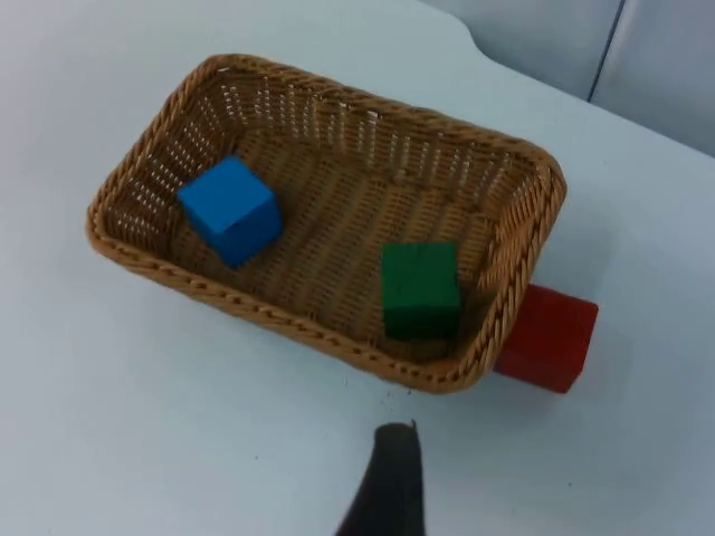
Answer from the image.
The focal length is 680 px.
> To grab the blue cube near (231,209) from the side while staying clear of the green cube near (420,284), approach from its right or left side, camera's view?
left
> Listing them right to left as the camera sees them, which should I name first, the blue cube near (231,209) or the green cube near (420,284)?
the green cube
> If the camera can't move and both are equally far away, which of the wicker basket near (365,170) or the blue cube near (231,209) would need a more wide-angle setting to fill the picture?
the wicker basket
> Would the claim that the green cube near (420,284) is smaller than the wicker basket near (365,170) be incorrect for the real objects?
no
